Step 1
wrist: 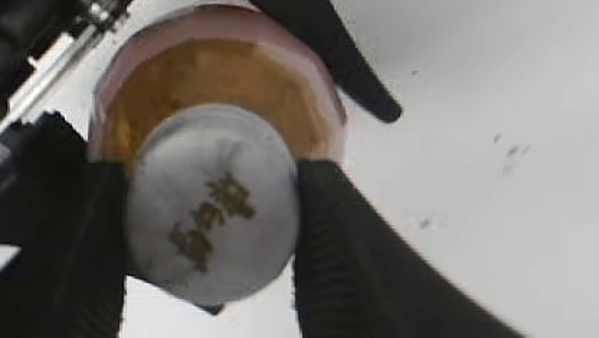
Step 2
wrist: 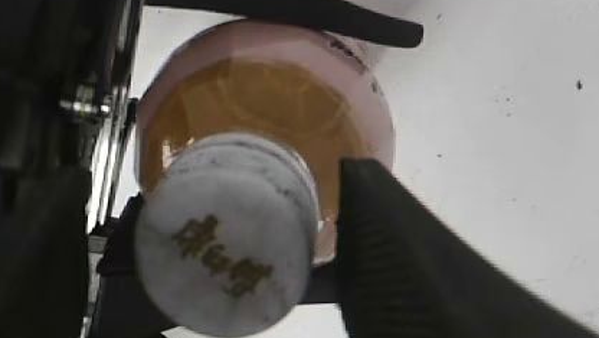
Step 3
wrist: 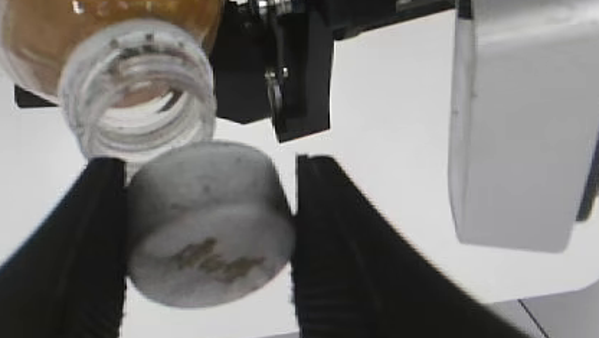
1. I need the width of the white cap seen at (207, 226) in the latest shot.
approx. 25 millimeters
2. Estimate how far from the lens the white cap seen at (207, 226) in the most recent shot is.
approx. 105 millimeters
